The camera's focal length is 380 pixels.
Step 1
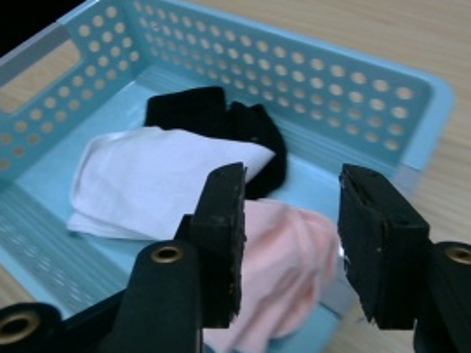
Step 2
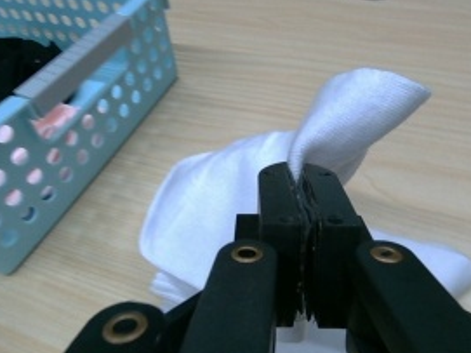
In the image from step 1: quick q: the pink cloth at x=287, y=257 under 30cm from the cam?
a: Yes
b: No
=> a
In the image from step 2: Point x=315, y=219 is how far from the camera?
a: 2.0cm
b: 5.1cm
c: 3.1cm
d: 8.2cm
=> d
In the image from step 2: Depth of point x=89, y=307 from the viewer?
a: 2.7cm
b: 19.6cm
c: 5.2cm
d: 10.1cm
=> b
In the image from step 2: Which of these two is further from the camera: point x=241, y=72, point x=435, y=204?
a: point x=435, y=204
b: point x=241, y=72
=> b
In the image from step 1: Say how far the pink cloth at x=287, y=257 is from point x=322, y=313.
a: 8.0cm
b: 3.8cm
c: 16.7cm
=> a
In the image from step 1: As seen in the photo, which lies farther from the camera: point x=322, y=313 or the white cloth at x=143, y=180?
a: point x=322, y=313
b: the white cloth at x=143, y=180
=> b
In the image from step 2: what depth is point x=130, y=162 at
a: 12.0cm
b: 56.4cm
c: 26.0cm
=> c
